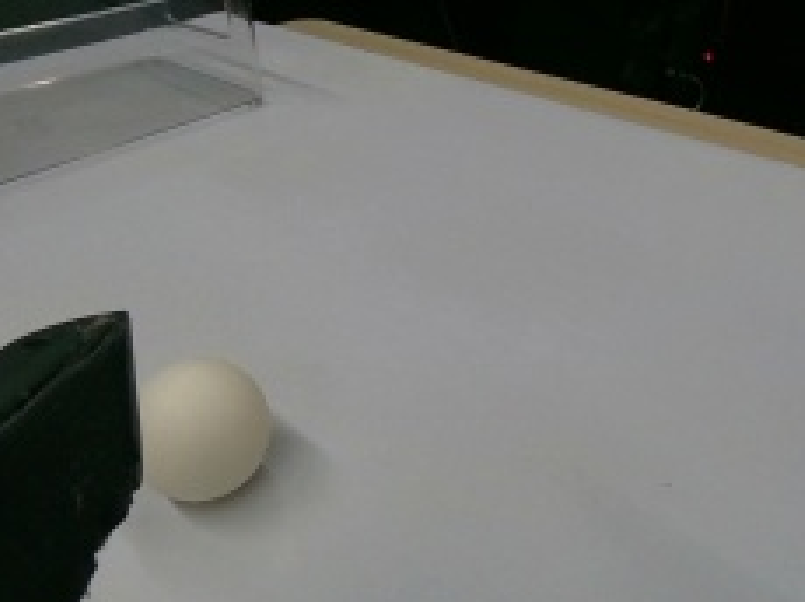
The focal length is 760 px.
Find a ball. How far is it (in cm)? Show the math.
Position in the image: (204, 428)
Endpoints: (208, 362), (208, 502)
Apparent span = 502 - 362 = 140 px
Physical span ≈ 3.8 cm
Depth = focal length · physical span / apparent span = 760 · 3.8 / 140 = 20.6 cm
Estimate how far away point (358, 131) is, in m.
0.461
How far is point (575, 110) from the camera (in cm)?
48.1
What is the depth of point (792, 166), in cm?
40.5
